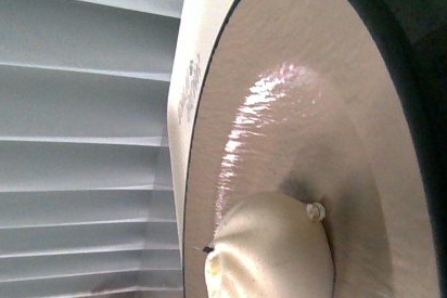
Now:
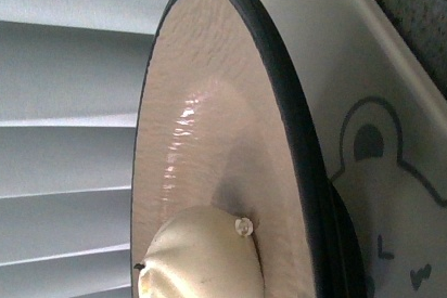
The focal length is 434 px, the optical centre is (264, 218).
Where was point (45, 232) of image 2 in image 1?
[77, 115]
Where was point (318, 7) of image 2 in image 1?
out of view
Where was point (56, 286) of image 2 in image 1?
[83, 176]
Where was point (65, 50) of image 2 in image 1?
out of view
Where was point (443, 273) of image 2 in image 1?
out of view
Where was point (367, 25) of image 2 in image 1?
out of view
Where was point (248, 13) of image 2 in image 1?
on the gripper
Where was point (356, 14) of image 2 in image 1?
out of view
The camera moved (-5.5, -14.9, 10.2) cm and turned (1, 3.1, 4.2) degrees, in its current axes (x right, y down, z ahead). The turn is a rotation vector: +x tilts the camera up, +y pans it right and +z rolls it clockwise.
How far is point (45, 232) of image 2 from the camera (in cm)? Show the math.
In image 1: (77, 115)
Lens distortion: small
Corrected for the turn = (77, 115) rotated by (-1, -3.1, -4.2) degrees = (42, 136)
Shift in y = 136 - 232 = -96 px
Pixels from centre = 136 - 218 = -82 px
Depth = (focal length * move down - pixels from centre * move ahead) / shift = (434 * (-14.9) - (-82) * 10.2) / (-96) = (-6466.6 - (-836.4)) / (-96) = -5630.2 / (-96) = 58.6 cm
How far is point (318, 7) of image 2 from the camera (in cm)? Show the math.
In image 1: out of view, so can't triangulate
Estimated depth ~ 16.7 cm
